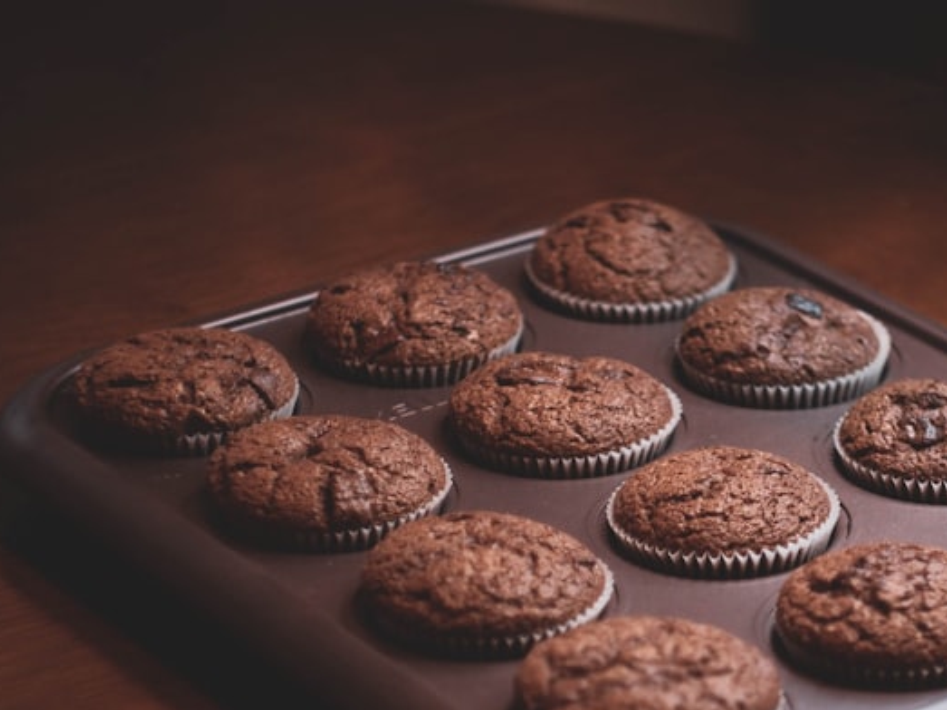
What is the depth value of the chocolate muffin seen at <649, 696> in cm? Round it. Answer: 81
